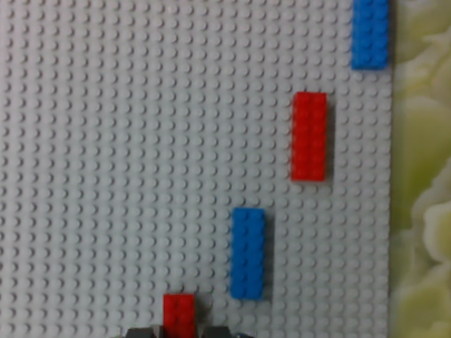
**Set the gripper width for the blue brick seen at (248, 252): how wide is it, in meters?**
Approximately 0.017 m.

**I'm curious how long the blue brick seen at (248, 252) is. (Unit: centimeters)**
Looks like 4.7 cm.

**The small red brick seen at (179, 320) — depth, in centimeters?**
Roughly 24.6 cm.

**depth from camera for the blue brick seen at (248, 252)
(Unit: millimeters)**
261 mm or so.

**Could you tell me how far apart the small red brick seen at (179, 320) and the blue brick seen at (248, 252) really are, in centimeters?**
Looks like 5.0 cm.

